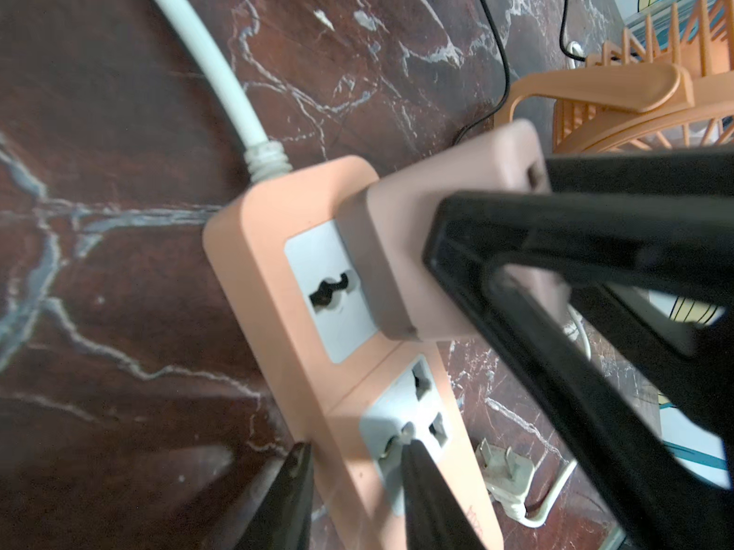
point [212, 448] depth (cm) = 9
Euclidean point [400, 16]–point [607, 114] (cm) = 12
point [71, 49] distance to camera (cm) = 8
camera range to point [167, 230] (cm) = 9
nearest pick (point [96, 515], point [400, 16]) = point [96, 515]
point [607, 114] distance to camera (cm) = 18
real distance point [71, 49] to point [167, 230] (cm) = 5
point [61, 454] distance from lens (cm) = 7
